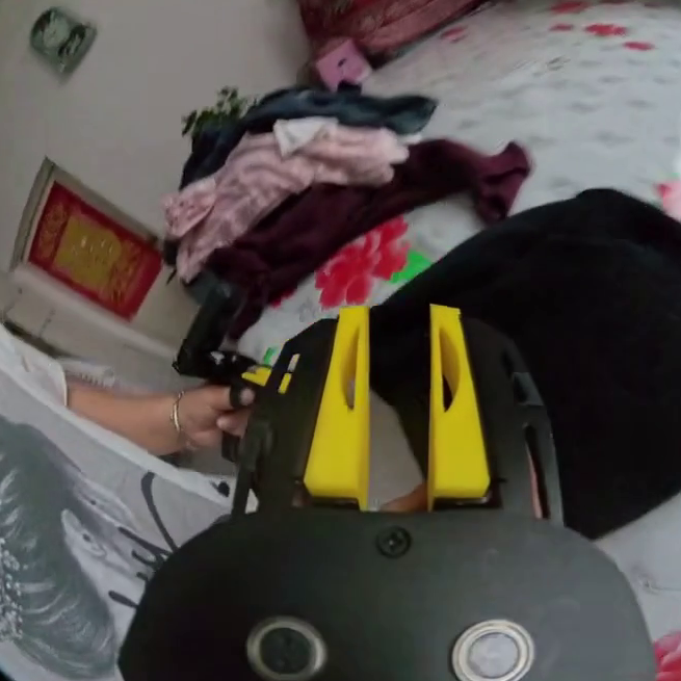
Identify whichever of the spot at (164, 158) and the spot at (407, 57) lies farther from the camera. The spot at (164, 158).
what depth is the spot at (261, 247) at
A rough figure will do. 0.63m.
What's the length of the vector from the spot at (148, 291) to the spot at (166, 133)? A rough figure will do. 1.47m.
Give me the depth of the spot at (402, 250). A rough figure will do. 0.48m.
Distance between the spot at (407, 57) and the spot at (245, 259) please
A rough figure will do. 1.32m.
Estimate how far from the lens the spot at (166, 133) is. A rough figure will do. 1.40m.
